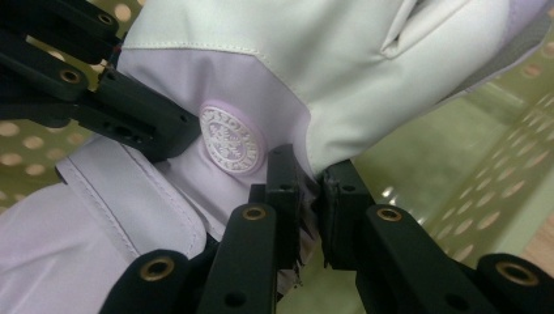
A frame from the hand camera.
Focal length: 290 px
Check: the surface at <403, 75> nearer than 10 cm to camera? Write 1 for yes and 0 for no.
1
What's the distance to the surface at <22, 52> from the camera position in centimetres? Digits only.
7.8
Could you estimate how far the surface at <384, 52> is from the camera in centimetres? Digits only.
7.3
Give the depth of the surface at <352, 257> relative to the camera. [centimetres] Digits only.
7.9
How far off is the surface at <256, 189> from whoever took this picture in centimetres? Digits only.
8.7
